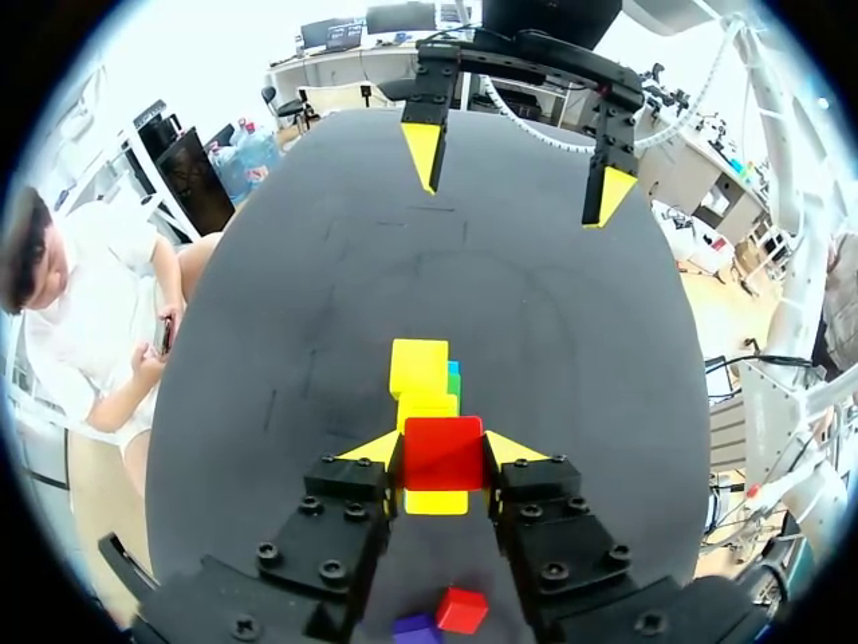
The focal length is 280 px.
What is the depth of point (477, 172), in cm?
36.9
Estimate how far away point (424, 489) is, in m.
0.097
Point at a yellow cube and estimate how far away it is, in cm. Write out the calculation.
Position in the image: (418, 361)
Edges: (391, 368), (447, 370)
Apparent span = sqrt((447 - 391)^2 + (370 - 368)^2) = 56 px
True span ≈ 3.0 cm
Distance = focal length * true span / apparent span = 280 * 3.0 / 56 = 15.0 cm
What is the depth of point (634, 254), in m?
0.321
